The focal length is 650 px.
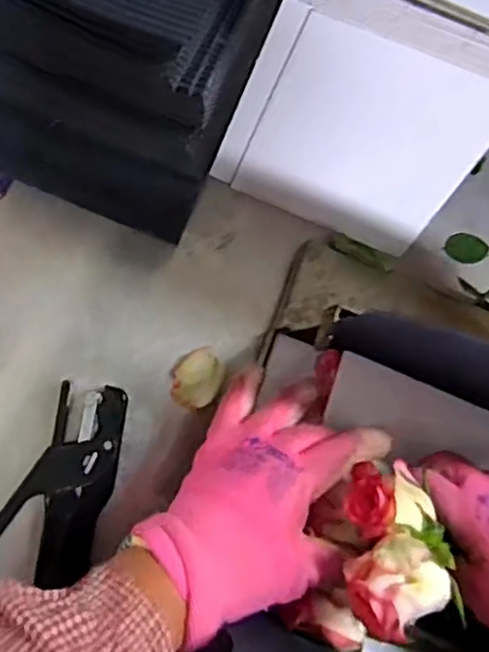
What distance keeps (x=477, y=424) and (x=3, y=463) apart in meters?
0.355

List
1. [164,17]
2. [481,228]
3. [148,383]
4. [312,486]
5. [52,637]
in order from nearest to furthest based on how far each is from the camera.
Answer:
1. [164,17]
2. [52,637]
3. [312,486]
4. [148,383]
5. [481,228]

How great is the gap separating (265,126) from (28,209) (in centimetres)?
21.5

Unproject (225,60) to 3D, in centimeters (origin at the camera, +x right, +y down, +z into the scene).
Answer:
(-0.9, -13.9, 32.1)

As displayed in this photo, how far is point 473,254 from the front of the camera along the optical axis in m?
0.609

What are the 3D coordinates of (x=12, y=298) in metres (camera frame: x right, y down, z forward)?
(-0.196, -0.023, 0.529)

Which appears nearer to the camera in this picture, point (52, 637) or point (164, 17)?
point (164, 17)

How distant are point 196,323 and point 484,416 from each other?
8.68 inches

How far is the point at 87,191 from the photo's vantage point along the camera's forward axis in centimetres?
50.8

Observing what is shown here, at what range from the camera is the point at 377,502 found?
0.415 metres

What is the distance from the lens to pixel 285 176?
0.542m

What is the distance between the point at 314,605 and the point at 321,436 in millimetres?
94

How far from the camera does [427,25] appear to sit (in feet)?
1.453

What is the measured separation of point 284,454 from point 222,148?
0.853 ft

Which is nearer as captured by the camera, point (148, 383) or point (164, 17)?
point (164, 17)

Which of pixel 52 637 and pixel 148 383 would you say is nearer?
pixel 52 637

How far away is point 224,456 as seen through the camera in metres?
0.431

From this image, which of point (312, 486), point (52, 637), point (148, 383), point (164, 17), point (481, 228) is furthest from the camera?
point (481, 228)

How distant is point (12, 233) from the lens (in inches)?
20.81

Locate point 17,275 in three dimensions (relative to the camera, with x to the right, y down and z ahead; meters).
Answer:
(-0.193, -0.043, 0.530)

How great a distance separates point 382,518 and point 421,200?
255 millimetres

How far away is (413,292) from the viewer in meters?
0.564

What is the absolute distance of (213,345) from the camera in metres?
0.552
